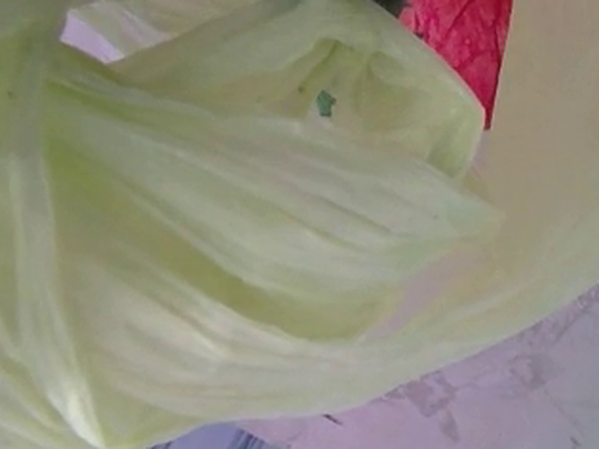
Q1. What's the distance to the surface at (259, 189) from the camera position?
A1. Roughly 9.1 cm.

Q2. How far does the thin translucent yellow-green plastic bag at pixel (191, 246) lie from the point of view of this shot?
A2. Roughly 9.7 cm.

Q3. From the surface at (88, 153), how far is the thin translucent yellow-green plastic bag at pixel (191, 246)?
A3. Roughly 1.8 cm.

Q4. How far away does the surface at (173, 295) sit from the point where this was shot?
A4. Roughly 9.6 cm.

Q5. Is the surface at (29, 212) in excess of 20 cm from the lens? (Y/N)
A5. N.

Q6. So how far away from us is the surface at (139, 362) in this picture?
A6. Roughly 10.1 cm.

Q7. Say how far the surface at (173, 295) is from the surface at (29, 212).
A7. Roughly 2.1 cm.

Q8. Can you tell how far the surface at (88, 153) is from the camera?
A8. Roughly 9.8 cm.

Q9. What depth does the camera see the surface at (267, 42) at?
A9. Roughly 8.5 cm.

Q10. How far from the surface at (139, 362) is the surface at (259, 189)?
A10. Roughly 3.0 cm.

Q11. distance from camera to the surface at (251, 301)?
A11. Roughly 9.8 cm.

